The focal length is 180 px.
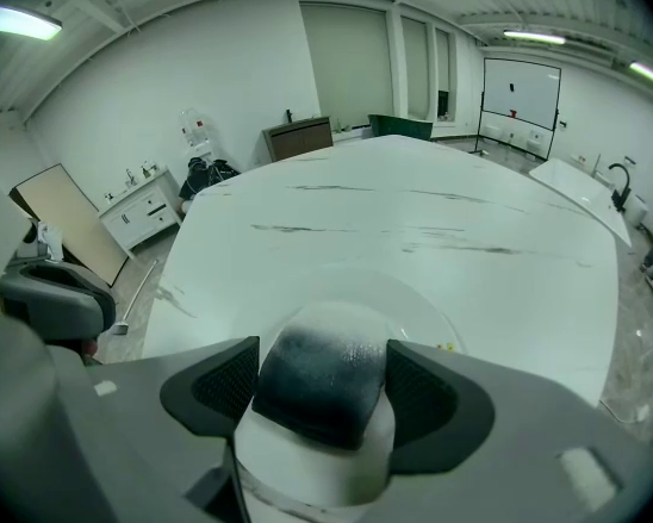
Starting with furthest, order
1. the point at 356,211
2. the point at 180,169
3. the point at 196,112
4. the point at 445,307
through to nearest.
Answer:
the point at 180,169 → the point at 196,112 → the point at 356,211 → the point at 445,307

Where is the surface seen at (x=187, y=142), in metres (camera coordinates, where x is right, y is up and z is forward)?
(-1.648, 1.393, 1.555)

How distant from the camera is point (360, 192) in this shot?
0.265 meters

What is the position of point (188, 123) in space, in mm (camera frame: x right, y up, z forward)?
(-1567, 1551, 1408)

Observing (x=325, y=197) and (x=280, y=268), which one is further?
(x=325, y=197)

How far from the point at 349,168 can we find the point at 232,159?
251.0 cm

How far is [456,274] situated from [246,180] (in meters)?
0.465

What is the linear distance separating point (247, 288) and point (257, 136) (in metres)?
2.680

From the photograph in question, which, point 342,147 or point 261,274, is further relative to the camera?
point 342,147

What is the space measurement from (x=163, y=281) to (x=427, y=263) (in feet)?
1.032

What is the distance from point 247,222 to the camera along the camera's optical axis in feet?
0.838

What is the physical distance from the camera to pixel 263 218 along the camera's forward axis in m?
0.254

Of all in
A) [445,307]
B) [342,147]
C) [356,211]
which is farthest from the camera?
[342,147]

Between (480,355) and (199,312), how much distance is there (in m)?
0.240

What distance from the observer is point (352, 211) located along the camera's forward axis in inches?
9.11

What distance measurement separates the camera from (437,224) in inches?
7.41

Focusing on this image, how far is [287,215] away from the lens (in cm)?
24.9

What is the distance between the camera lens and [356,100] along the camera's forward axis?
228.3 cm

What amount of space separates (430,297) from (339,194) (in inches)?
7.96

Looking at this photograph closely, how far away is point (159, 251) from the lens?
1.861 metres

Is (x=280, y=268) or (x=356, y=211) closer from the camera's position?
(x=280, y=268)

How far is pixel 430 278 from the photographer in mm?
144

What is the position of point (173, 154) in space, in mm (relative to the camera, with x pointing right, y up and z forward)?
(-1985, 1365, 1672)
